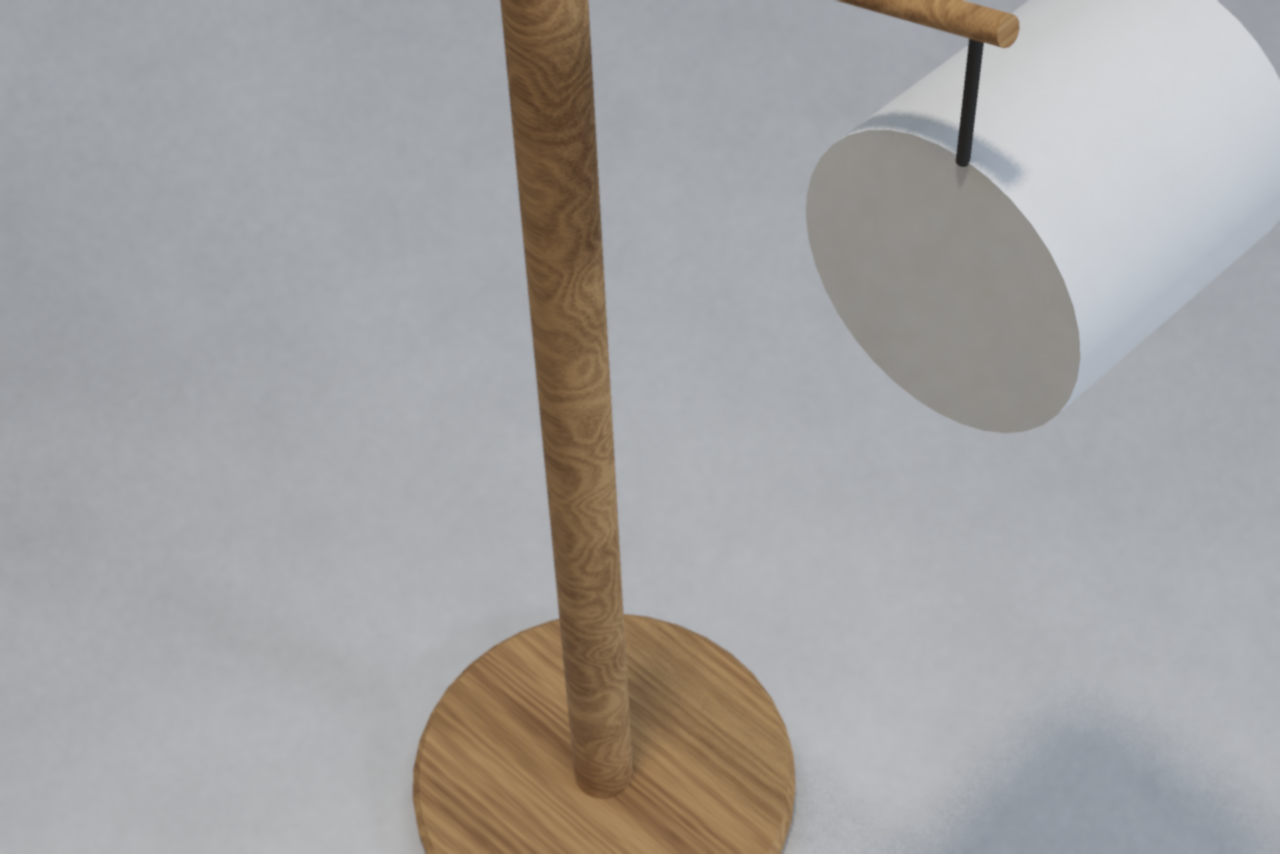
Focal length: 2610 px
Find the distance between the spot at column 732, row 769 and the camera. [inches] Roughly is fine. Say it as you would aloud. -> forty-one inches
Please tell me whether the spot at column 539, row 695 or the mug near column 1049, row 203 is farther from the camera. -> the spot at column 539, row 695
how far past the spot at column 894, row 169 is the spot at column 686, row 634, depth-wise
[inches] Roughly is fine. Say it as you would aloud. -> eighteen inches
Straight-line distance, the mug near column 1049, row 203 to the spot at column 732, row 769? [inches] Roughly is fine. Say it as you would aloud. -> nineteen inches
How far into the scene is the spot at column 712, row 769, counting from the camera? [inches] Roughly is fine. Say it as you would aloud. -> forty-one inches
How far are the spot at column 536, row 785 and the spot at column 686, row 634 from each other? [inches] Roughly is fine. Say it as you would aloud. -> four inches
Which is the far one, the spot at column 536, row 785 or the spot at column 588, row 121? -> the spot at column 536, row 785
